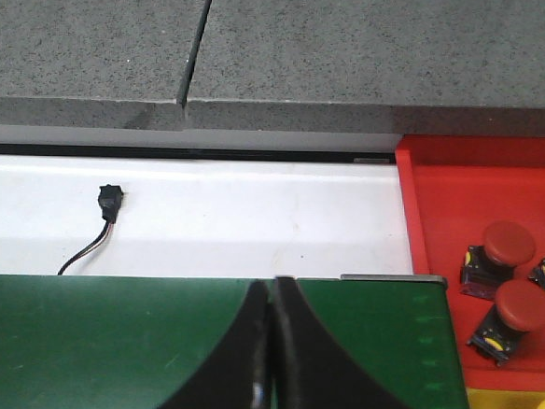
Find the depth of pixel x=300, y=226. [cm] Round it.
46 cm.
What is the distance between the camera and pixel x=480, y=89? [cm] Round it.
43 cm.
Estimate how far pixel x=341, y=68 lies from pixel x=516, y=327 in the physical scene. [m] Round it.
0.27 m.
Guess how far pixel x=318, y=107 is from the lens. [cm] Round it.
43 cm.
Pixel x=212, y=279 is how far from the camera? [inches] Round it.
14 in.
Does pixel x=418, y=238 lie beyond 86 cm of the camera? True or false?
False.
